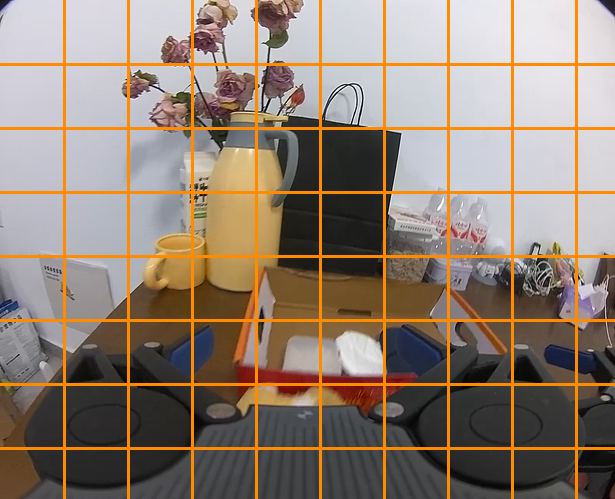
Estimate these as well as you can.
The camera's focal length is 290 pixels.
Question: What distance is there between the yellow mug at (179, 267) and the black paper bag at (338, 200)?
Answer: 345 mm

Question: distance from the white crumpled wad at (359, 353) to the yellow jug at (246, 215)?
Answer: 277 mm

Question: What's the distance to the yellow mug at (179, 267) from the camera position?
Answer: 465 mm

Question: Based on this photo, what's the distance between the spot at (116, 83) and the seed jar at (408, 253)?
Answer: 932 mm

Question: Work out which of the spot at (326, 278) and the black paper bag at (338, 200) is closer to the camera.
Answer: The spot at (326, 278)

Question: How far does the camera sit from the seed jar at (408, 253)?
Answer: 611 mm

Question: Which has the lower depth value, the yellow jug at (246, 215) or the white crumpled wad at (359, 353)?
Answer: The white crumpled wad

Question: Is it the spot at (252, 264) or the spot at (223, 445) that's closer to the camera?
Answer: The spot at (223, 445)

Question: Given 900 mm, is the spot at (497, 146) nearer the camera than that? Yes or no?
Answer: Yes

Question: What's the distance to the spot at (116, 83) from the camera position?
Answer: 590 mm

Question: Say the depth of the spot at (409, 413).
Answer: 58 mm

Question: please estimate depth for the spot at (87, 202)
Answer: 721 mm

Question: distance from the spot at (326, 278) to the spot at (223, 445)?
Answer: 417 mm

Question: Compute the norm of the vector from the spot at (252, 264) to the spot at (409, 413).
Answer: 452 mm

